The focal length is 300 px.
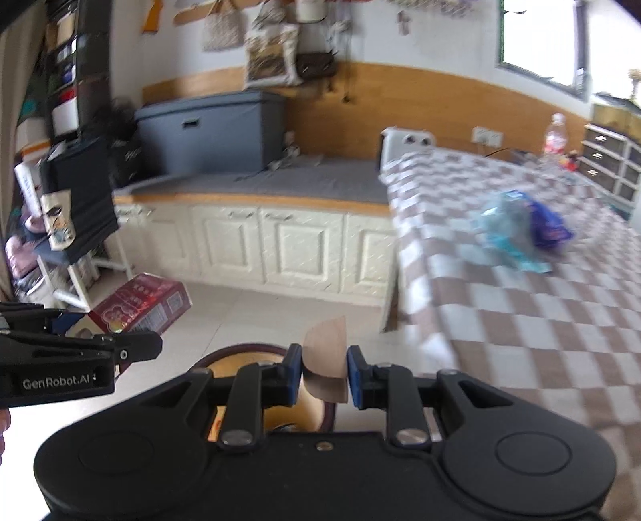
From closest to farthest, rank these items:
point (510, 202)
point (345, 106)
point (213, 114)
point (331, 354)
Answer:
point (331, 354)
point (510, 202)
point (213, 114)
point (345, 106)

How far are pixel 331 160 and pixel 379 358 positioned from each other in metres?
0.981

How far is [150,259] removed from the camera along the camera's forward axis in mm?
1415

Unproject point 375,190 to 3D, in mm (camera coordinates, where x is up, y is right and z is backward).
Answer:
(342, 184, -1110)

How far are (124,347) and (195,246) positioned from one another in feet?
4.241

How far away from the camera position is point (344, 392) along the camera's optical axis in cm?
12.2

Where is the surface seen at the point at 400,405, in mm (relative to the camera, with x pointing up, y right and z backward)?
(-33, 19, -71)

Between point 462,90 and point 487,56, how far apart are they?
264 mm

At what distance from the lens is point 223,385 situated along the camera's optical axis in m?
0.088

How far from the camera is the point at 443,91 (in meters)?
1.216

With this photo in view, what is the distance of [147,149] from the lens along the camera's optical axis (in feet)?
4.080

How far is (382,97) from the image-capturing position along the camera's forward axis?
1295 mm

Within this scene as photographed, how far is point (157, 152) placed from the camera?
49.19 inches

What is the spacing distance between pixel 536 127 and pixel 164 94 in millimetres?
2188

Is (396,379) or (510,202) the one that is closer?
(396,379)

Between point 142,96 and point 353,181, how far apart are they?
5.084 ft

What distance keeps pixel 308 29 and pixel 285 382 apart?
1642 millimetres

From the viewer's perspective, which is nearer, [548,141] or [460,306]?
[460,306]

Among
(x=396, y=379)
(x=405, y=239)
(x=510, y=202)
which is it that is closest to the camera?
(x=396, y=379)

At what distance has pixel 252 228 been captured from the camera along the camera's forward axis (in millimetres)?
1205

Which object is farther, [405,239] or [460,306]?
[405,239]

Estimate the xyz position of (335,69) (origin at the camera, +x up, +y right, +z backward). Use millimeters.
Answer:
(1033, 39, -1214)

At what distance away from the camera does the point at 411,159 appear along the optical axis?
2.106 feet
